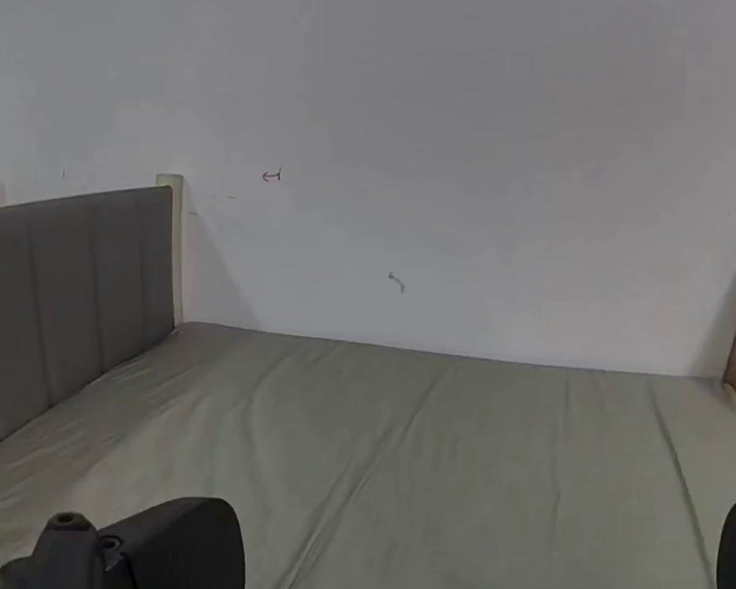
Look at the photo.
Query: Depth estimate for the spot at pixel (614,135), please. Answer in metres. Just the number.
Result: 0.923
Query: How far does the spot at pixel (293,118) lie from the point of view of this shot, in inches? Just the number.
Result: 42.1
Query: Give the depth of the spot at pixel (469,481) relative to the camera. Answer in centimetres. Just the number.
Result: 63.8
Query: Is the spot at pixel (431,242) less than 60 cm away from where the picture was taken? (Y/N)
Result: N
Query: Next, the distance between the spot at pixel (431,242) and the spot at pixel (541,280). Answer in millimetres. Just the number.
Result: 278
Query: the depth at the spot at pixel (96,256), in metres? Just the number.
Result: 0.859
